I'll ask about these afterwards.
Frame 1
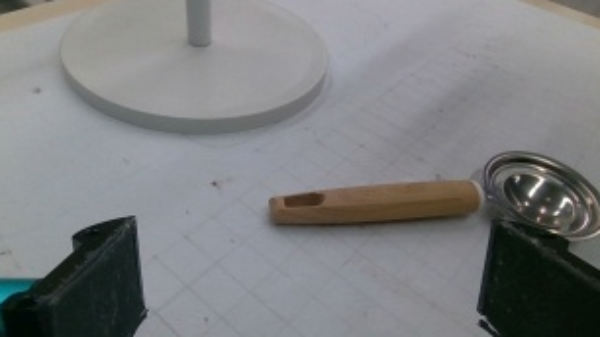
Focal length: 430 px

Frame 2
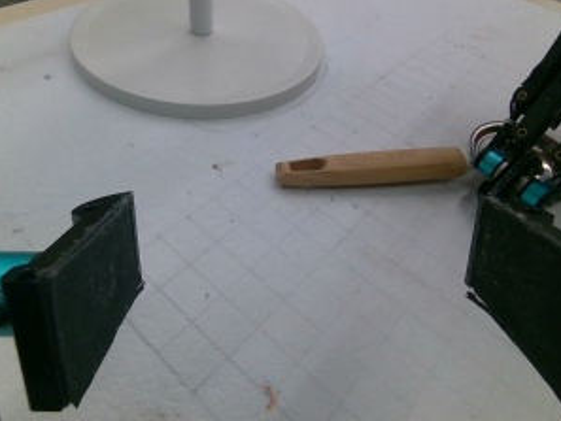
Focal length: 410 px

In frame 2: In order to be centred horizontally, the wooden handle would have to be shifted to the left.
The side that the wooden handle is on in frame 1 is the right.
